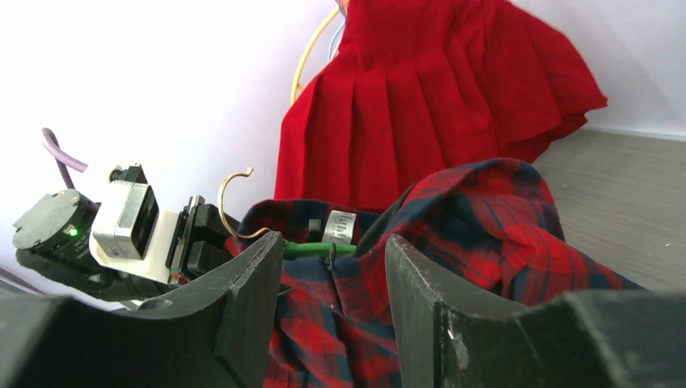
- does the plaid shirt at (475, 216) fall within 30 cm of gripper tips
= yep
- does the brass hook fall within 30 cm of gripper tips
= yep
